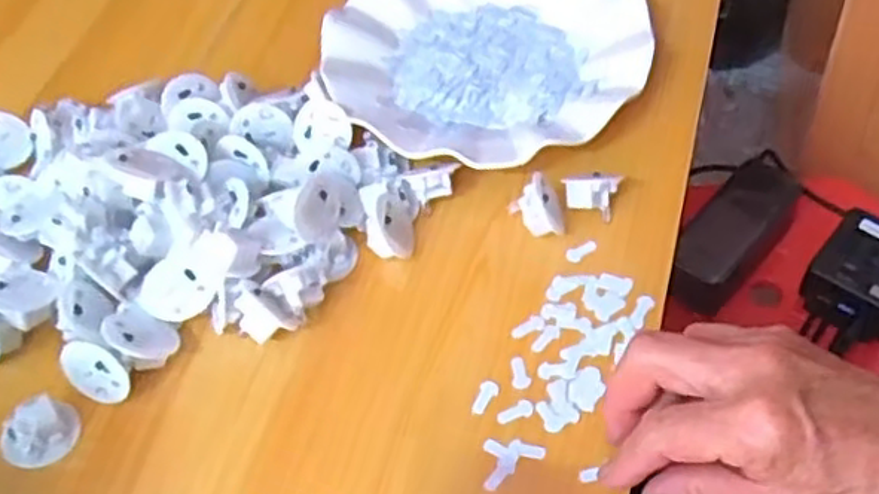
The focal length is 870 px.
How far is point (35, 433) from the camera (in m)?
0.38
